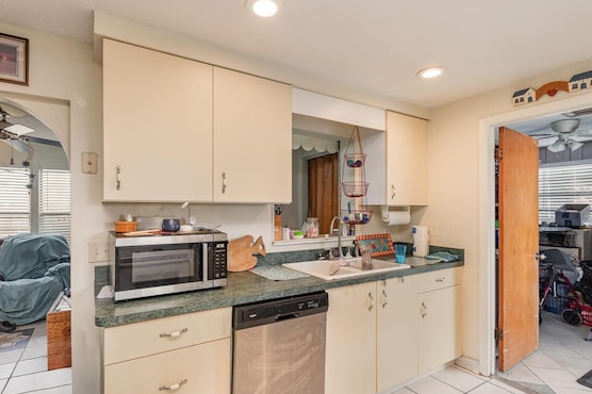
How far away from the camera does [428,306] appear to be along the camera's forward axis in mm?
2553

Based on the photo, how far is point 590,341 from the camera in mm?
3380

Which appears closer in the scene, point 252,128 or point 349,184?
point 252,128

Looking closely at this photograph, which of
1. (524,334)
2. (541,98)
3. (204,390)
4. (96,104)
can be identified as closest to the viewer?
(204,390)

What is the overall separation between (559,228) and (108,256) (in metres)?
5.93

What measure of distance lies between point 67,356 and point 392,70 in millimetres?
2766

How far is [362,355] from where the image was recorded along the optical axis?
214 centimetres

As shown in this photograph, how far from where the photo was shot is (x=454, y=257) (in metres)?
2.82

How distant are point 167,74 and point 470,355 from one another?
3.16 meters

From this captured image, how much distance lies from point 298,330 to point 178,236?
0.84 m

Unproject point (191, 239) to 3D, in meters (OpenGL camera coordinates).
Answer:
(-0.56, -0.22, -1.64)

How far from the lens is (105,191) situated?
155cm

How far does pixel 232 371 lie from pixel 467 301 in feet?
7.05

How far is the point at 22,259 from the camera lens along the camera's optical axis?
3.85m

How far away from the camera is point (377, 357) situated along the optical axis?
2.22 meters

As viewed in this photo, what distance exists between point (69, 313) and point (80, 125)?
3.63 feet

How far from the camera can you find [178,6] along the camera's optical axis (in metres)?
1.48

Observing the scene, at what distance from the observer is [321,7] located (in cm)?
151

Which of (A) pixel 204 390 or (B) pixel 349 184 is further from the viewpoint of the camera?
(B) pixel 349 184

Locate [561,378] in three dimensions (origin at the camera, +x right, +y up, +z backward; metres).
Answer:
(2.10, -1.44, -2.65)

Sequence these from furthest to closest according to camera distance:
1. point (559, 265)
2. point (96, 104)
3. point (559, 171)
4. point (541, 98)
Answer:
point (559, 171) > point (559, 265) > point (541, 98) > point (96, 104)

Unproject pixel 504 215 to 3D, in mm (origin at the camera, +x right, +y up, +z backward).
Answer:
(1718, -153, -2720)

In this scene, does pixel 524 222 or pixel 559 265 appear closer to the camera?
pixel 524 222
